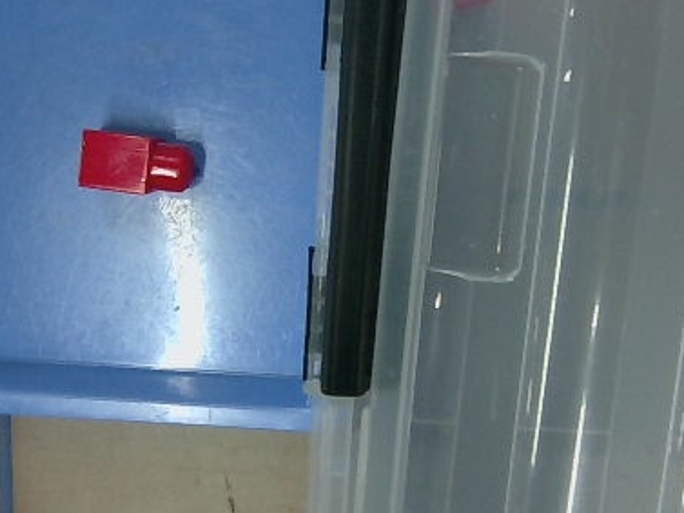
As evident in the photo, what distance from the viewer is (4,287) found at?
50.0 cm

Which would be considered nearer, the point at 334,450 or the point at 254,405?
the point at 334,450

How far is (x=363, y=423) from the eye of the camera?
33.0 cm

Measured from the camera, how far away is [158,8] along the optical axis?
47.4 centimetres

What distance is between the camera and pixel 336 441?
329 mm

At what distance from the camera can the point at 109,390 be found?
492mm

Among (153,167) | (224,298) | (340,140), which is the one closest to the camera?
(340,140)

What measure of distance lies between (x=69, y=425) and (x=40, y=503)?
5.4cm

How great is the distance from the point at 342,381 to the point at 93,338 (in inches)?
9.32

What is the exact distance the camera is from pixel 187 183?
47.6cm

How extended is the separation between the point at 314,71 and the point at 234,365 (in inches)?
7.05

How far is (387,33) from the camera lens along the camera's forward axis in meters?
0.304

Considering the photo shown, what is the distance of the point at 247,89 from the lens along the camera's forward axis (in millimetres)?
480

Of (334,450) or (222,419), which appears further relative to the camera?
(222,419)

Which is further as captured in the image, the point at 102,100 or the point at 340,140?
the point at 102,100

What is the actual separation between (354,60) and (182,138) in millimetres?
204

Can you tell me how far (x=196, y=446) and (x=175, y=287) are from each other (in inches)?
3.87

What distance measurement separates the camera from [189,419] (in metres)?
0.487

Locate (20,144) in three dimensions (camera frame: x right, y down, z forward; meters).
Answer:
(-0.183, -0.064, 0.487)

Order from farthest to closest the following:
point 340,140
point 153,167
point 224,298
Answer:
1. point 224,298
2. point 153,167
3. point 340,140

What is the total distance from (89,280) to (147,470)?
121 millimetres

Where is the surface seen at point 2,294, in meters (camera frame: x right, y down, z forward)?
(-0.199, 0.022, 0.501)

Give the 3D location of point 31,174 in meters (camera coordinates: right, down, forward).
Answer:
(-0.178, -0.047, 0.490)
